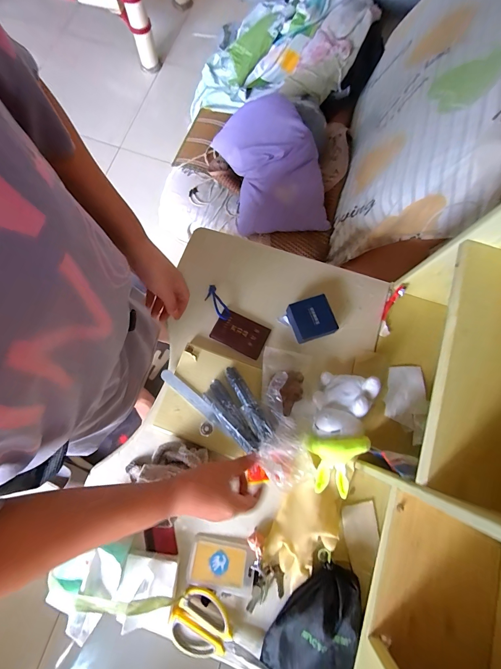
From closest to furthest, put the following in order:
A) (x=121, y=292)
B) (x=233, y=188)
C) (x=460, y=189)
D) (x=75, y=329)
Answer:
1. (x=75, y=329)
2. (x=121, y=292)
3. (x=460, y=189)
4. (x=233, y=188)

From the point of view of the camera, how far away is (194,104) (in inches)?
54.00

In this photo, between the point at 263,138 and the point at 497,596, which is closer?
the point at 497,596

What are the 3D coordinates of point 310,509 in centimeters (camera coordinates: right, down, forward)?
(10.4, 30.6, 54.1)

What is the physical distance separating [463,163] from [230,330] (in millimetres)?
623

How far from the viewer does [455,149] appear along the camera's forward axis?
0.671m

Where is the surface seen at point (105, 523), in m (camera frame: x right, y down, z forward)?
(-0.157, 0.203, 0.324)

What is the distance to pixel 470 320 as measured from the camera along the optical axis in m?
0.537

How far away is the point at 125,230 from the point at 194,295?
33.7cm

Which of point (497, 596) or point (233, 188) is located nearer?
point (497, 596)

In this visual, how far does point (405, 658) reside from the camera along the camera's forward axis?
0.387 metres

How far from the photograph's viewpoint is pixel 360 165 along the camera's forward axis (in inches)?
38.65

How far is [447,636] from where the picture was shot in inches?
15.79

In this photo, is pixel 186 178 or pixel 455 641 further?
pixel 186 178

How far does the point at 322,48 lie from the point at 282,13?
0.297 m

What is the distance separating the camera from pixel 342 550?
55.6cm

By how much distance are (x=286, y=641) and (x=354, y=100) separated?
5.240ft

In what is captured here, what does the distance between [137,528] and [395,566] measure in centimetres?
34.3

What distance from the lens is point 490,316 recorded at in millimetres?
522

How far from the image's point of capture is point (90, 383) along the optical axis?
339mm

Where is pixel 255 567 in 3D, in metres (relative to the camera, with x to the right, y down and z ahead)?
(0.009, 0.396, 0.522)

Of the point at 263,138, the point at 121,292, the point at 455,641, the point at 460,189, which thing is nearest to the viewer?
the point at 121,292

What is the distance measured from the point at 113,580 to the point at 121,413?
0.363 m
